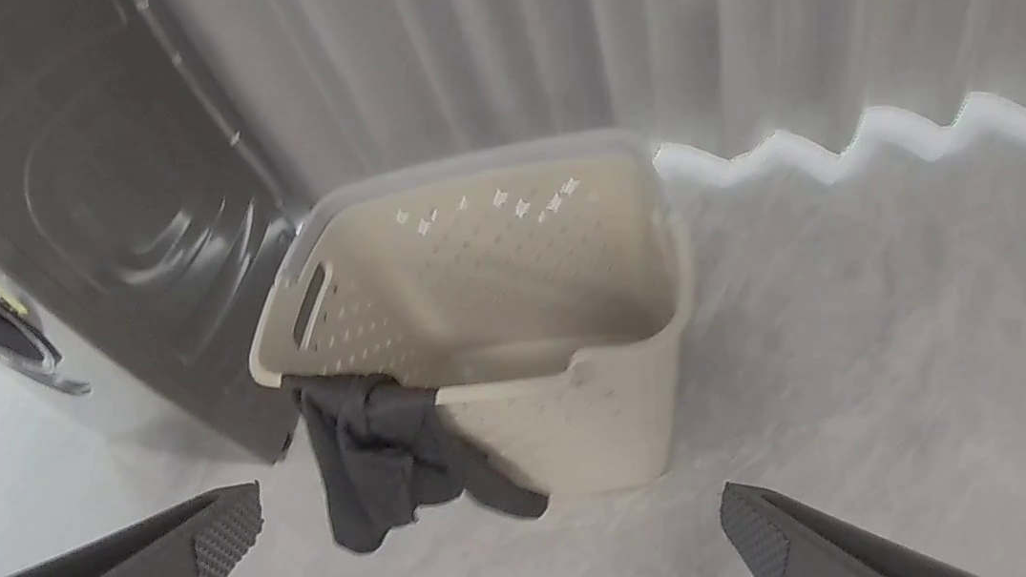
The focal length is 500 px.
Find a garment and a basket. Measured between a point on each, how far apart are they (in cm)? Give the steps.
Garment: pixel (382, 451), depth ≈ 39.7 cm
Basket: pixel (516, 311), depth ≈ 69.0 cm
Gap in the image plane ≈ 15.8 cm
Depth gap = 69.0 - 39.7 = 29.3 cm
Distance = √(gap in the image plane² + depth gap²) = √(15.8² + 29.3²) = 33.3 cm
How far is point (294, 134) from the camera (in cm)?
91.1
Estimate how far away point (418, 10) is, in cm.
77.3
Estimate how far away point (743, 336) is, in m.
0.64
